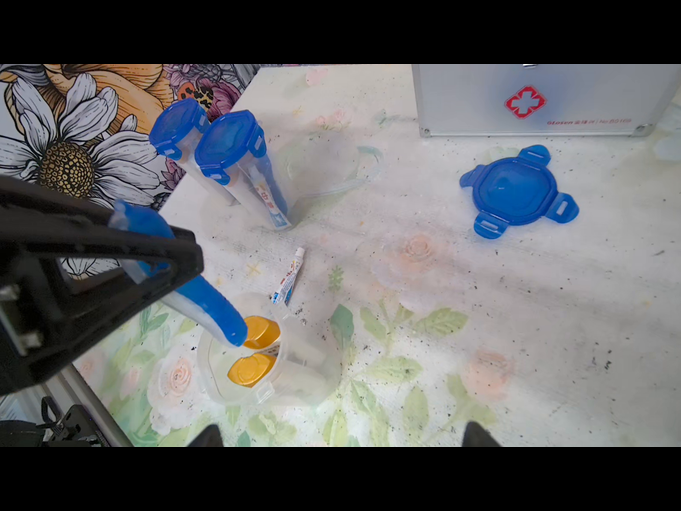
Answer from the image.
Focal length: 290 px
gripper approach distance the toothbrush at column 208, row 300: 8 cm
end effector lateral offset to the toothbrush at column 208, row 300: 8 cm left
